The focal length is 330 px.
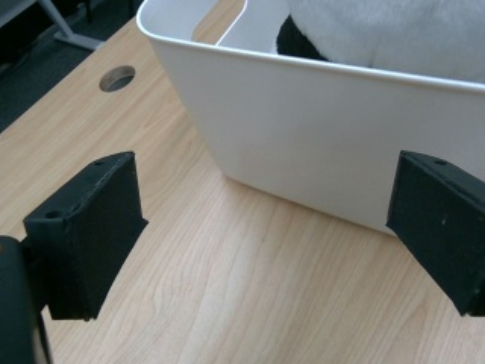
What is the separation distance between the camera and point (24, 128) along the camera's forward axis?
1.336 feet

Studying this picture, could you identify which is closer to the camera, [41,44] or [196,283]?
[196,283]

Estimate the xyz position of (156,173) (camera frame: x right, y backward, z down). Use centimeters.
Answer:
(-8.1, -31.3, -0.8)

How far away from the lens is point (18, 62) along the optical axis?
194.6 cm

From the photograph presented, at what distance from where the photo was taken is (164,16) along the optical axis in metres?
0.202

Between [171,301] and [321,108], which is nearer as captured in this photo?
[321,108]

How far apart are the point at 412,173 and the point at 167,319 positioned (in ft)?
0.666

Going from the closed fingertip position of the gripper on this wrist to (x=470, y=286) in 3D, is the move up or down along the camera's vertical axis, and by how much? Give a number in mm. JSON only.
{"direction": "down", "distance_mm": 28}

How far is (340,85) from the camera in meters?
0.133

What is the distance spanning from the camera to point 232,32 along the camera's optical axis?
0.268 metres

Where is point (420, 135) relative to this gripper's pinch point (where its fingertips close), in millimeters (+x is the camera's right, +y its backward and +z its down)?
(67, -26, -14)

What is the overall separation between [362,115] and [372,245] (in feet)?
0.401

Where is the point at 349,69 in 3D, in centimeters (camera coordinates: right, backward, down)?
(4.0, -12.2, -4.2)

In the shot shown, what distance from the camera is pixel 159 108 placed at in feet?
1.203

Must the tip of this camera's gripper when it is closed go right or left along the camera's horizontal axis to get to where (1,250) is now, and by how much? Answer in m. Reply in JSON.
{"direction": "left", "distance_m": 0.053}

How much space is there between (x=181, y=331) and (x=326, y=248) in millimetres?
118

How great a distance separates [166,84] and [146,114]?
5.0cm

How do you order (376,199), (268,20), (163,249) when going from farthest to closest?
(268,20) > (163,249) > (376,199)

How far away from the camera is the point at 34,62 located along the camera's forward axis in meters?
1.903

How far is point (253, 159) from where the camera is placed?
226 mm

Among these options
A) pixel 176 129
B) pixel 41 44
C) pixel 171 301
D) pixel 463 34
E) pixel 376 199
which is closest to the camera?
pixel 463 34

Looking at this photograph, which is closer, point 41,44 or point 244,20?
point 244,20

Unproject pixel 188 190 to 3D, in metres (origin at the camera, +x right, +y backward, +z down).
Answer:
(-0.048, -0.294, 0.007)

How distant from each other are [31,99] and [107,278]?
6.519ft

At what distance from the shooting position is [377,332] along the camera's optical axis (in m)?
0.201

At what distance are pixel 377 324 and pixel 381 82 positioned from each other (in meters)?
0.154

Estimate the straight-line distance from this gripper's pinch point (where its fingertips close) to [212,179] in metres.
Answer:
0.189
